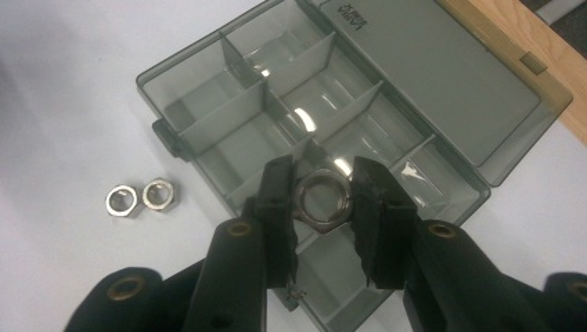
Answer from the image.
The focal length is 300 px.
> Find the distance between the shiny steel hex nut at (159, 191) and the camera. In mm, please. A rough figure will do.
209 mm
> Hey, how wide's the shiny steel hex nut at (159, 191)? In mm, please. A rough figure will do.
22 mm
